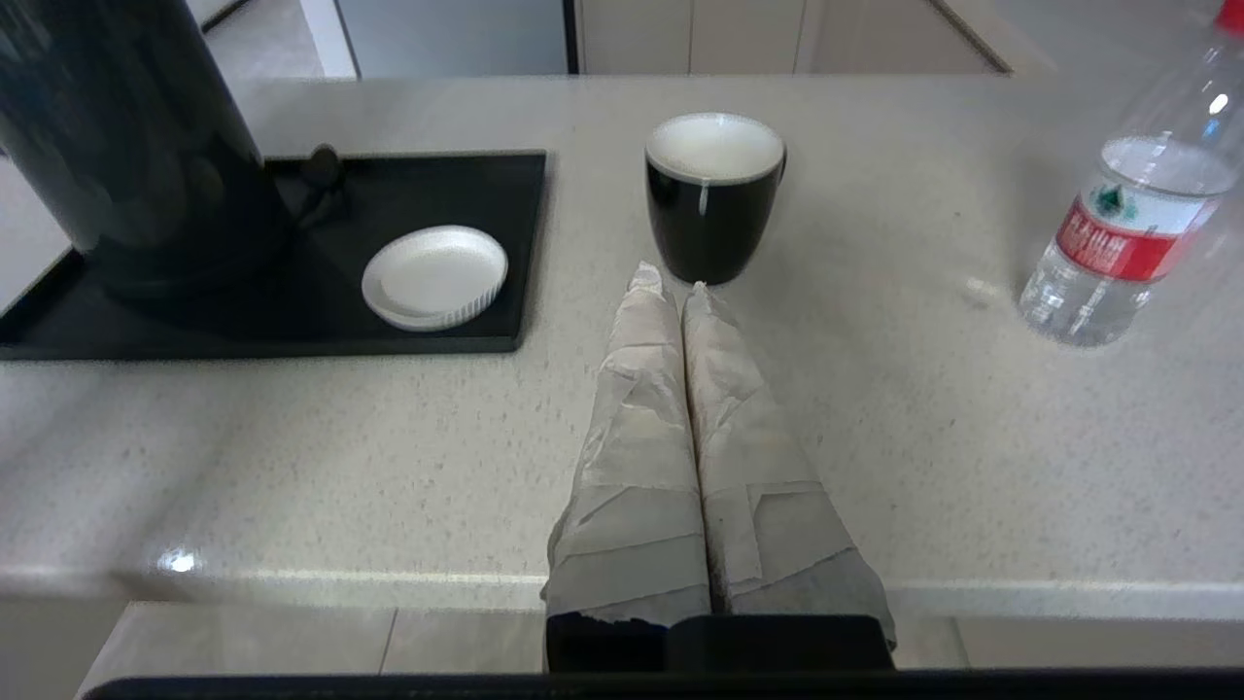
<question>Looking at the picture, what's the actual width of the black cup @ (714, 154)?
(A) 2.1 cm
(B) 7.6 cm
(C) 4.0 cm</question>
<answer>B</answer>
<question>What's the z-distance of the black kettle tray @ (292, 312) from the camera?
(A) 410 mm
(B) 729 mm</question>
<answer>A</answer>
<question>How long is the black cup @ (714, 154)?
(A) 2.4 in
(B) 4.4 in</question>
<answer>B</answer>
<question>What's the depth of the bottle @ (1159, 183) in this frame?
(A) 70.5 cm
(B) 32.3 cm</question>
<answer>B</answer>
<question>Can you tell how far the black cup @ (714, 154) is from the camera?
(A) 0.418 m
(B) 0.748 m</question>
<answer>A</answer>
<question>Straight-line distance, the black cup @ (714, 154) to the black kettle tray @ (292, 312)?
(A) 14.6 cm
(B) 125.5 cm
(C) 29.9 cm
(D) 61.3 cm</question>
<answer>C</answer>
